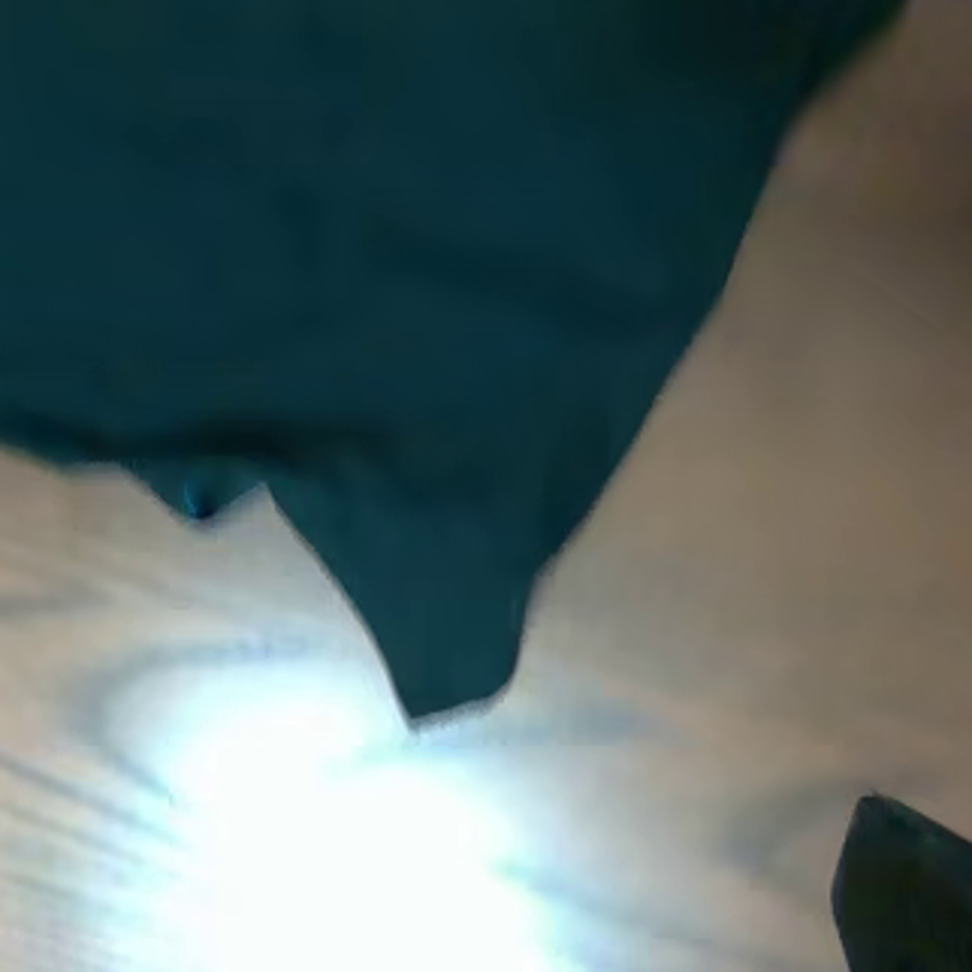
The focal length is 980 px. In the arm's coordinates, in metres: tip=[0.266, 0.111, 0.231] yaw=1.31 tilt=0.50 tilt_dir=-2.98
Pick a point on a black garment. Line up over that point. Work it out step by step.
Black garment: at (236, 230)
Going straight down, the gripper lands at: (513, 635)
Gap right in the image ≈ -0.098 m
Gap up in the image ≈ 0.141 m
Image right, in the arm's axes = (cos(yaw), sin(yaw)) = (cos(1.31), sin(1.31)) = (0.258, 0.966)
Image up, in the arm's axes = (-sin(yaw), cos(yaw)) = (-0.966, 0.258)
Move = gap right · image right + gap up · image up = -0.098 · (0.258, 0.966) + 0.141 · (-0.966, 0.258) = (-0.161, -0.058) m
Goal = tip + move = (0.266, 0.111) + (-0.161, -0.058) = (0.105, 0.053) m
Length of the move = √((-0.161)² + (-0.058)²) = 0.171 m
Lined up to begin with (within 0.02 m)? 0.171 ≥ 0.02, so no
